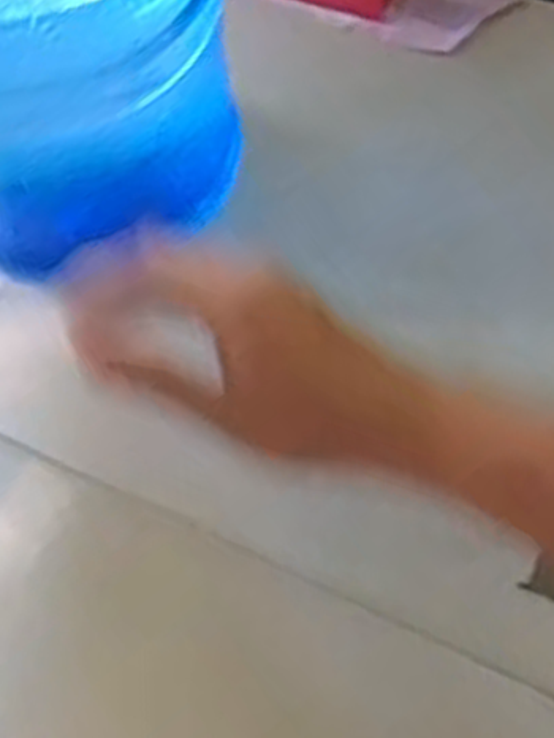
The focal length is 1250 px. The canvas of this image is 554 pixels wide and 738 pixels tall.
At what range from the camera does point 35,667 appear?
2.757 ft

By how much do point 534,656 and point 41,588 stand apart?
0.324m

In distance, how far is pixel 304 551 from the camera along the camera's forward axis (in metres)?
0.864

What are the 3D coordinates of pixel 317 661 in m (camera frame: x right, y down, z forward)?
(0.026, 0.187, 0.842)

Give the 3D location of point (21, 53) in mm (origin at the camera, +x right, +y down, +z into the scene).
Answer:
(-160, -197, 761)

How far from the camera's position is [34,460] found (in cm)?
91.1

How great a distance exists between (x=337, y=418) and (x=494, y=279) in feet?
1.562

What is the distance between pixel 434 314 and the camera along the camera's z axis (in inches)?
36.91

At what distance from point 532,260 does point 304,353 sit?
482mm

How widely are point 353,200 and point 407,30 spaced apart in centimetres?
22.5

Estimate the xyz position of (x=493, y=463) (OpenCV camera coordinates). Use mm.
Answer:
(77, 33, 460)

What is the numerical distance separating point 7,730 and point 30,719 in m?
0.016

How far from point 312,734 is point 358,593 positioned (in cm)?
9.2

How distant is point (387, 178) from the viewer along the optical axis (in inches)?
37.57

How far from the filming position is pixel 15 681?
0.835 metres

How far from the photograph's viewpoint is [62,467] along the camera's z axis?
90.8 centimetres

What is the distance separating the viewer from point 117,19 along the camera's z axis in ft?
2.485

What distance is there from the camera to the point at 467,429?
0.463 meters
